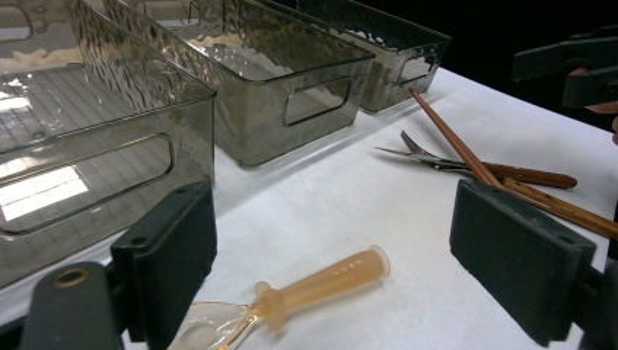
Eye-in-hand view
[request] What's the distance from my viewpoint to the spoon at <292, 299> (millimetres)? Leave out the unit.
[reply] 171
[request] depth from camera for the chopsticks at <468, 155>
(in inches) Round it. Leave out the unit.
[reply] 12
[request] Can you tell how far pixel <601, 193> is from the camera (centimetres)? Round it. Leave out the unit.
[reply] 32
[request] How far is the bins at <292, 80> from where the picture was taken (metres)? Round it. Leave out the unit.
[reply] 0.23
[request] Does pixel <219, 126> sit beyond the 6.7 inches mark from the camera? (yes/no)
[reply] yes
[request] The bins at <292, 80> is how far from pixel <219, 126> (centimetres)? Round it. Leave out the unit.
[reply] 7
